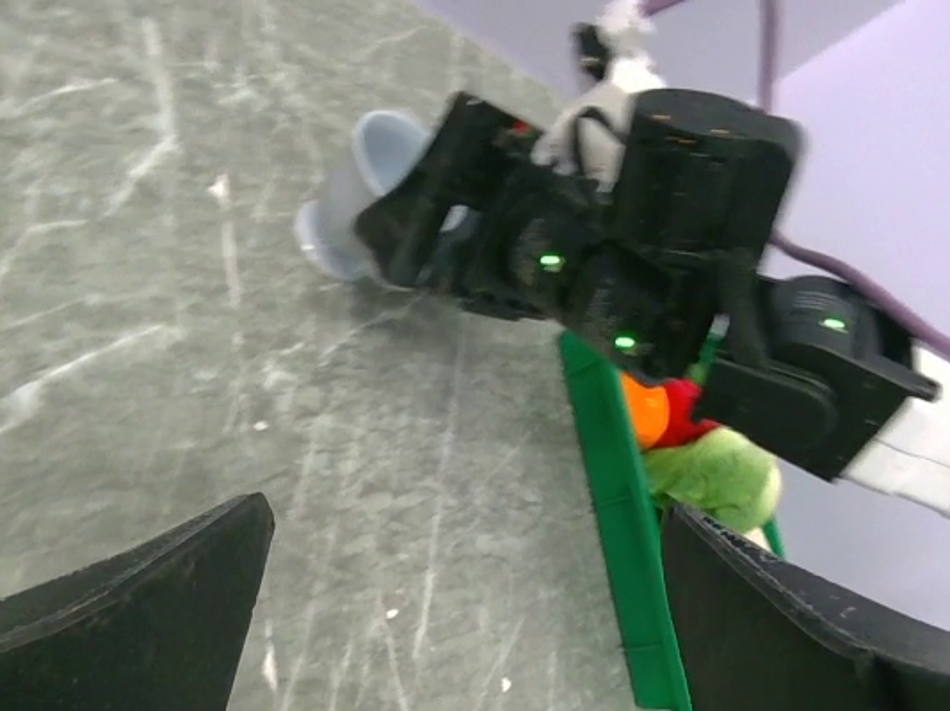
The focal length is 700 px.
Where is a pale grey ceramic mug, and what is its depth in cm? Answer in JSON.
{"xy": [388, 141], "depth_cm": 45.4}
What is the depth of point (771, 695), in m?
0.090
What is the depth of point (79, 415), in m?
0.348
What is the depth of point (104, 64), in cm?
41.9
